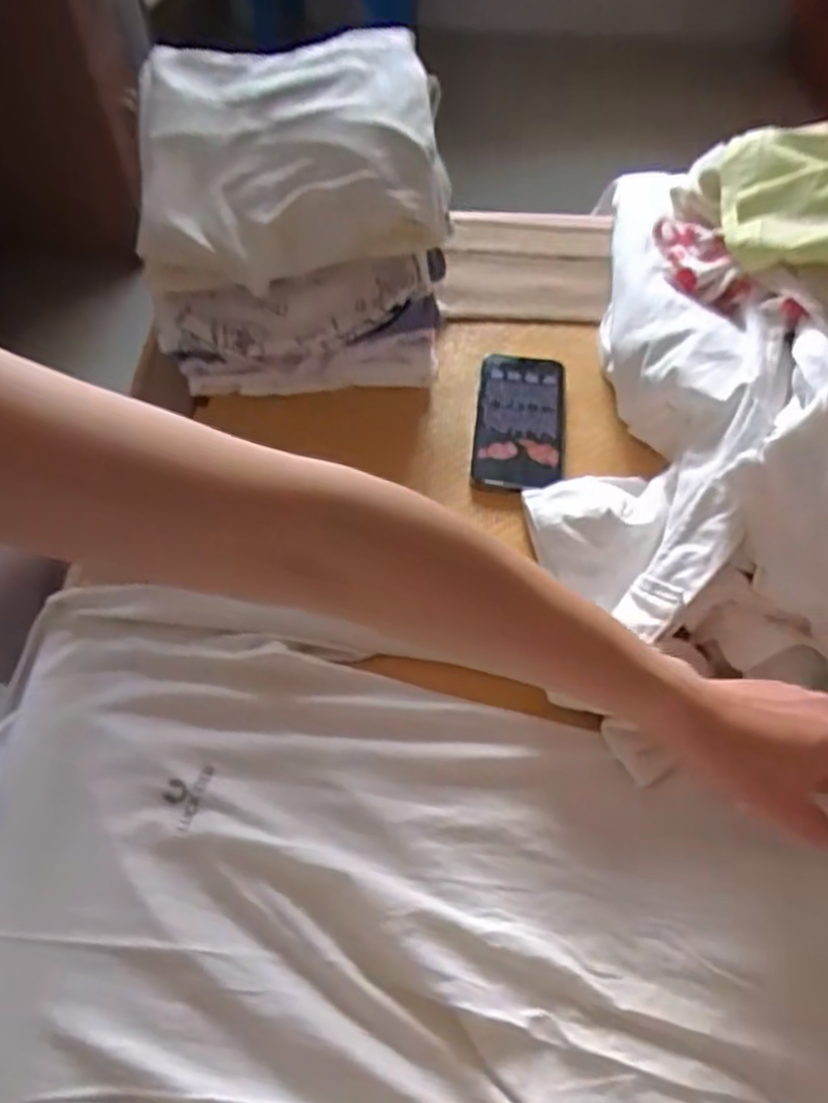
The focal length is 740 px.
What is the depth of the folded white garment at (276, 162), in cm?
58.5
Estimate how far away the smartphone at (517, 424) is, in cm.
61.8
